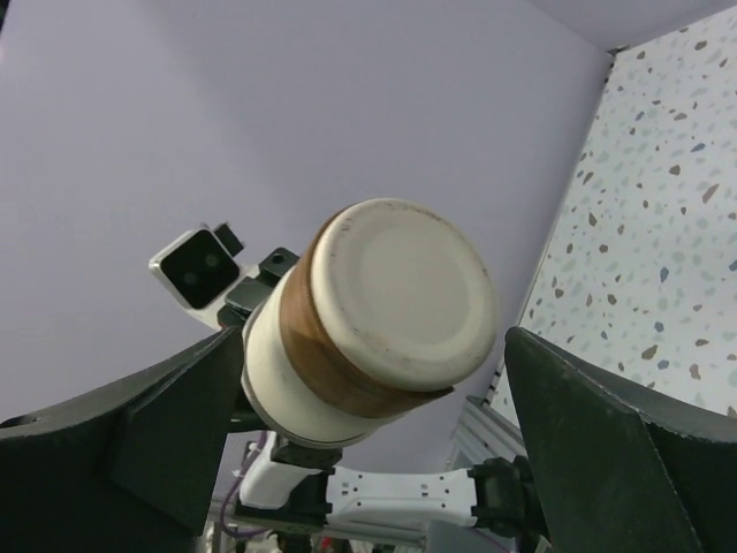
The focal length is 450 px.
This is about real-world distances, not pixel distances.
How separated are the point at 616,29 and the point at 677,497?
0.973 m

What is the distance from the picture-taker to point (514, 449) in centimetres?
76.1

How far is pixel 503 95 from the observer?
836 mm

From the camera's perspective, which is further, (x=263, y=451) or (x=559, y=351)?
(x=263, y=451)

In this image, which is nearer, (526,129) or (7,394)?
(7,394)

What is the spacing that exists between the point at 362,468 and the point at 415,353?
83.2 centimetres

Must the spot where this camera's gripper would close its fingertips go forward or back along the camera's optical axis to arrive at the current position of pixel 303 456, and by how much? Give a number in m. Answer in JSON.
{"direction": "forward", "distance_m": 0.240}

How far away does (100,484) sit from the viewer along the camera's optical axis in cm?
7.6

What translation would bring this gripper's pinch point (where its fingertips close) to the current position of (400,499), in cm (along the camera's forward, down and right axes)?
(42.4, 25.7, 3.0)

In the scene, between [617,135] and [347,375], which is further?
[617,135]

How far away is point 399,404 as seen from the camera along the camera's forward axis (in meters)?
0.134

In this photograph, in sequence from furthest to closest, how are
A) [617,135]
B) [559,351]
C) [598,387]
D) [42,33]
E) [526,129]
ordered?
1. [526,129]
2. [617,135]
3. [42,33]
4. [559,351]
5. [598,387]

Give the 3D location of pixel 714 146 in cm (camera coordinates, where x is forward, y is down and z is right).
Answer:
(59.9, -18.3, 45.1)

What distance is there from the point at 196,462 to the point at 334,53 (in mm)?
755

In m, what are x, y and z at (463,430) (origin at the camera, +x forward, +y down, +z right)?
(0.905, 0.294, 0.172)

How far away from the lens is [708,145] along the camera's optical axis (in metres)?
0.609

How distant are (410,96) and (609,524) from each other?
0.797 meters

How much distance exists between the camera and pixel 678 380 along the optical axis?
549 millimetres

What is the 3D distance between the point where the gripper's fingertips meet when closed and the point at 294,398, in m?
0.037

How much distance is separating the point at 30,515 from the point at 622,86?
0.959 metres

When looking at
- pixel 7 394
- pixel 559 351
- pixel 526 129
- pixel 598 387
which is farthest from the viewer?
pixel 526 129

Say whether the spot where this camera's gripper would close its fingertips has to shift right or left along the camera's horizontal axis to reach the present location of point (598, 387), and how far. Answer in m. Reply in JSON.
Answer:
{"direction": "right", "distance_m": 0.046}

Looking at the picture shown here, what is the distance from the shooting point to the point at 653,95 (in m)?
0.726

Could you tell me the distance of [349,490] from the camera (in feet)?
1.886

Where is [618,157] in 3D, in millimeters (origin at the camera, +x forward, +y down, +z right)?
(754, -212, 405)

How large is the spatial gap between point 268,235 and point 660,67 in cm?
69.9

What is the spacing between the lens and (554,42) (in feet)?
2.790
